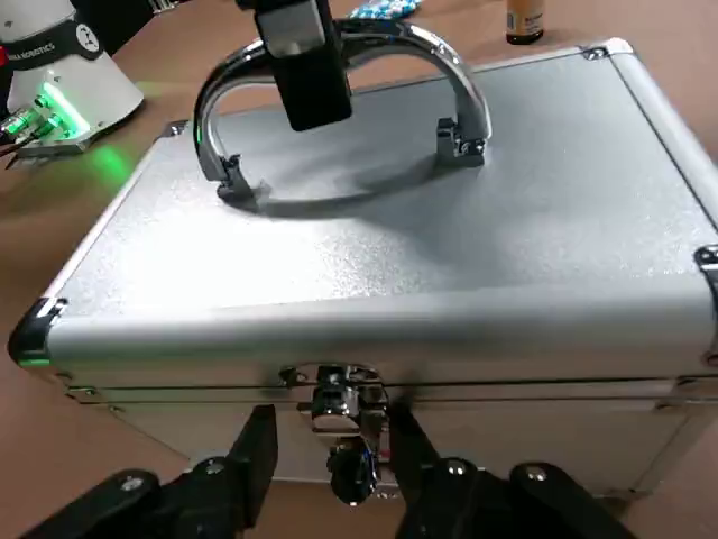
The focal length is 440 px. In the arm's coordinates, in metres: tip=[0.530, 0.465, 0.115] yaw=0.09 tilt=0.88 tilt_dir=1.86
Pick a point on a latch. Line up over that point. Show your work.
Latch: pixel (340, 413)
Going straight down, the gripper lands at: (336, 423)
Offset right in the picture ≈ 0.008 m
Offset up in the picture ≈ -0.008 m (measured parallel to the ground, though from here the point appears above the landing spot)
Picture right, in the arm's axes = (cos(yaw), sin(yaw)) = (cos(0.09), sin(0.09)) = (0.996, 0.090)
Picture up, in the arm's axes = (-sin(yaw), cos(yaw)) = (-0.090, 0.996)
Move = offset right × picture right + offset up × picture up = 0.008 × (0.996, 0.090) + (-0.008) × (-0.090, 0.996) = (0.009, -0.007) m
Goal = tip + move = (0.530, 0.465) + (0.009, -0.007) = (0.539, 0.458) m
Length of the move = √(0.009² + (-0.007)²) = 0.011 m
Lined up before moving (within 0.02 m)? 0.011 < 0.02, so yes
